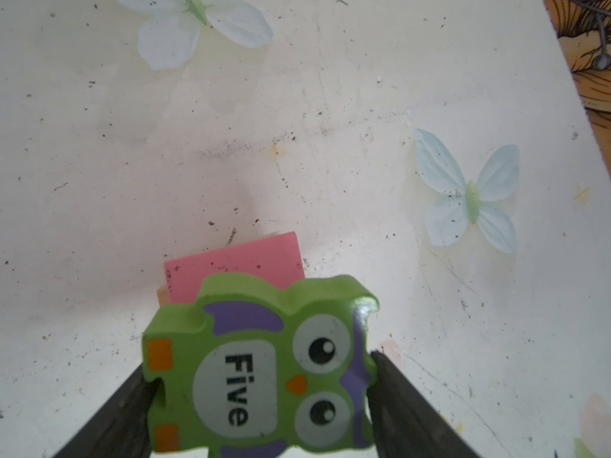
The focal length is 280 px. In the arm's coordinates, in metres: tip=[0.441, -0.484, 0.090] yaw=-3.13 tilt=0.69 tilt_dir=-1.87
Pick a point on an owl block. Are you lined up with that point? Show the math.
Owl block: pixel (257, 356)
Where the gripper would land, going straight down: (263, 375)
Offset right in the picture ≈ -0.006 m
Offset up in the picture ≈ 0.009 m
Picture right, in the arm's axes = (cos(yaw), sin(yaw)) = (cos(-3.13), sin(-3.13)) = (-1.000, -0.012)
Picture up, in the arm's axes = (-sin(yaw), cos(yaw)) = (0.012, -1.000)
Move = offset right * picture right + offset up * picture up = -0.006 * (-1.000, -0.012) + 0.009 * (0.012, -1.000) = (0.006, -0.009) m
New position = tip + move = (0.441, -0.484) + (0.006, -0.009) = (0.447, -0.493) m
Distance to move = sqrt(0.006^2 + (-0.009)^2) = 0.011 m
Lined up (within 0.02 m)? 0.011 < 0.02, so yes
